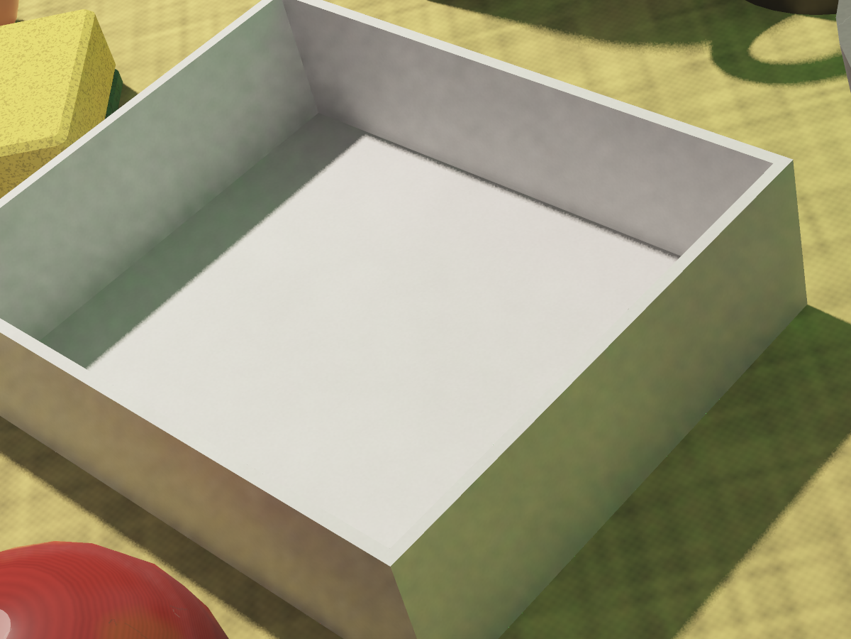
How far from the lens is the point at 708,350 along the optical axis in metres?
0.393

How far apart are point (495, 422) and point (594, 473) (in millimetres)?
42

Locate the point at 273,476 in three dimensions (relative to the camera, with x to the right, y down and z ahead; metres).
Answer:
(-0.036, 0.037, 0.414)

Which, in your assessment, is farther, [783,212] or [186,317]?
[186,317]

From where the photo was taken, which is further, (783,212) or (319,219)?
(319,219)

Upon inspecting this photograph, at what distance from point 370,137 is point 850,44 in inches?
8.60

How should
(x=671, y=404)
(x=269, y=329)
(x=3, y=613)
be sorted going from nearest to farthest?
1. (x=3, y=613)
2. (x=671, y=404)
3. (x=269, y=329)

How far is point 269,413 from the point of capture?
430 millimetres

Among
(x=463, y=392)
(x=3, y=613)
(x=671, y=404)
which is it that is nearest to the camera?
(x=3, y=613)

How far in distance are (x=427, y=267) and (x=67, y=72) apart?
134 mm

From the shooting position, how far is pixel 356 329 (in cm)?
44.5

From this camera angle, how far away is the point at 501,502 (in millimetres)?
353

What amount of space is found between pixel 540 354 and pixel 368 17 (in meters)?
0.110

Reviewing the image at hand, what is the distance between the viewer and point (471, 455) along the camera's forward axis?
405 millimetres

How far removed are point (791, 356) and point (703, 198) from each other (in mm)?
42

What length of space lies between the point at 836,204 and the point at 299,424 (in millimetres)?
146

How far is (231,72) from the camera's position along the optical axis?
1.598 feet

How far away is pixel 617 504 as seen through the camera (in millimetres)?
387

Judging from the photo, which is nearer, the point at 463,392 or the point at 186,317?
the point at 463,392

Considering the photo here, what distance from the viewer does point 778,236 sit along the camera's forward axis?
1.308 ft

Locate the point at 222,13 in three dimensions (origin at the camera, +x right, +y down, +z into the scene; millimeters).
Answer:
(-67, -100, 576)

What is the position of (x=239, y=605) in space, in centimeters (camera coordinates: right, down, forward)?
(-4.1, 6.4, 39.2)

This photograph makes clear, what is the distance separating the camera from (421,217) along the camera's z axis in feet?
1.549
